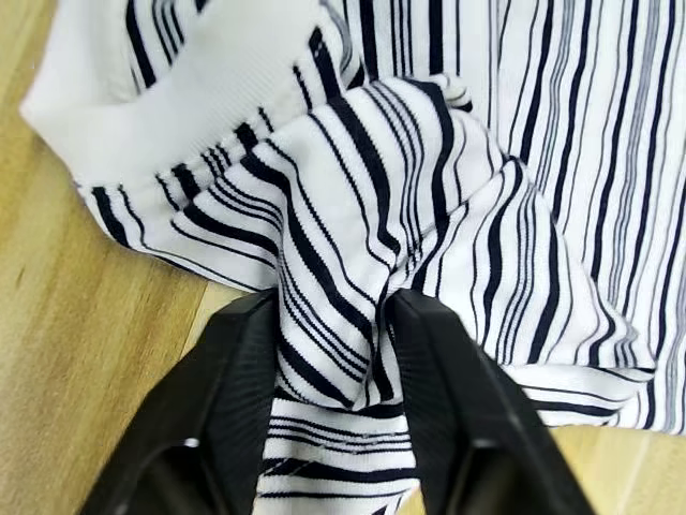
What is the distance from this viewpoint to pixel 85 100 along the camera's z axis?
0.081 meters

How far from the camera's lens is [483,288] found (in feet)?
0.347

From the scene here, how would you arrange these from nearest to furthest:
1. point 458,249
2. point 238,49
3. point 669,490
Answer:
1. point 238,49
2. point 458,249
3. point 669,490

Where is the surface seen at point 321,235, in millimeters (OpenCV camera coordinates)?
(-6, -10, 84)

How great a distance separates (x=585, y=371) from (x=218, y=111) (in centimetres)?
14.5

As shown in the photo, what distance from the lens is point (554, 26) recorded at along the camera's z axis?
110 millimetres

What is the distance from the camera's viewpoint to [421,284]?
10.1 centimetres

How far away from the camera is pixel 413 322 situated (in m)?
0.081

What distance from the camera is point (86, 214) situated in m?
0.085

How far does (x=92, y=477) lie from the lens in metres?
0.089

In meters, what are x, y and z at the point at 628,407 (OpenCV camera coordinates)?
(0.111, 0.051, 0.125)

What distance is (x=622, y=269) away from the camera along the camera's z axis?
0.403 feet

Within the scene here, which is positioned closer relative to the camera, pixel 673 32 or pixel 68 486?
pixel 68 486

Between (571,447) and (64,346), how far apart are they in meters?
0.171

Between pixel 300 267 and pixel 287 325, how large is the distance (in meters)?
0.016

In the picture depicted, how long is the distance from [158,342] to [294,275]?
1.72 inches

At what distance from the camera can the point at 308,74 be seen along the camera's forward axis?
8.1 centimetres

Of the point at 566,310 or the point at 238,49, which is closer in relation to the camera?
the point at 238,49

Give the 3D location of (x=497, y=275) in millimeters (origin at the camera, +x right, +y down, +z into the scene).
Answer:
(50, 0, 106)

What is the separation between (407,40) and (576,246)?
0.091m

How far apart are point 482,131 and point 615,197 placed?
6.3 cm

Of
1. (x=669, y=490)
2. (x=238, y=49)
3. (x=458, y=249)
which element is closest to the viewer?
(x=238, y=49)

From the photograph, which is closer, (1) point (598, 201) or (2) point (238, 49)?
(2) point (238, 49)
